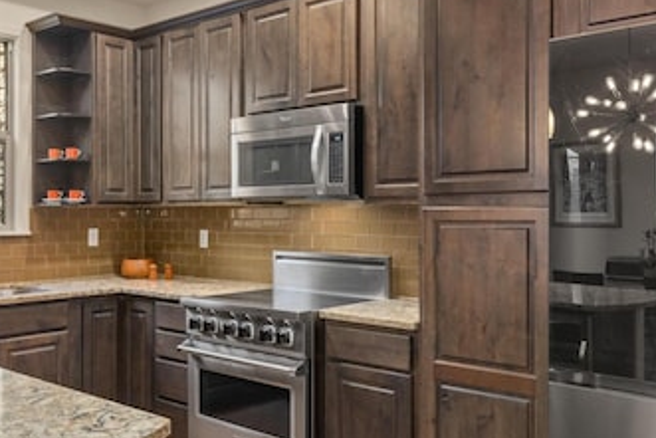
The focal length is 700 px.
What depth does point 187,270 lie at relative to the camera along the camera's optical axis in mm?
4711

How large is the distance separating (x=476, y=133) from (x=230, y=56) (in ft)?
5.96

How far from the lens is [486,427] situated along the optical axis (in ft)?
8.64

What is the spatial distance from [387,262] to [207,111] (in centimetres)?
139

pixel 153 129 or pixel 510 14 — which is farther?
pixel 153 129

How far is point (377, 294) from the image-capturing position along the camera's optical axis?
12.1 ft

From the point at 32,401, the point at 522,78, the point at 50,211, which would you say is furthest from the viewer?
the point at 50,211

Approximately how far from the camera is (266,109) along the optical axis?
12.5 feet

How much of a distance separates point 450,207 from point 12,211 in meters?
2.81

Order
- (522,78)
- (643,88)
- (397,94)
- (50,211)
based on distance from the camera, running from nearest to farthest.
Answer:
(643,88)
(522,78)
(397,94)
(50,211)

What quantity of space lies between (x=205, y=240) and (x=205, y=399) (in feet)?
4.28

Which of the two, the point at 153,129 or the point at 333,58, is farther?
the point at 153,129

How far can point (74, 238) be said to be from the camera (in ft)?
14.8

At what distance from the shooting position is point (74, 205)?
13.8 feet

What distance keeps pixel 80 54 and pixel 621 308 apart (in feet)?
11.4

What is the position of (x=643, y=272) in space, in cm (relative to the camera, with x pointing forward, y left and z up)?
(213, -90, -15)

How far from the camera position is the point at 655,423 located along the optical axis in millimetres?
2090

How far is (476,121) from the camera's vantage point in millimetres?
2666

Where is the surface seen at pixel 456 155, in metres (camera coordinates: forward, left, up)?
(2.72, -0.48, 0.24)

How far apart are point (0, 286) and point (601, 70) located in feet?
11.3

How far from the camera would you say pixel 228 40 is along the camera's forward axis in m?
3.99

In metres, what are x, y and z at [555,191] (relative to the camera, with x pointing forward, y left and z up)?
(2.33, -0.72, 0.09)

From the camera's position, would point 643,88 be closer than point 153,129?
Yes
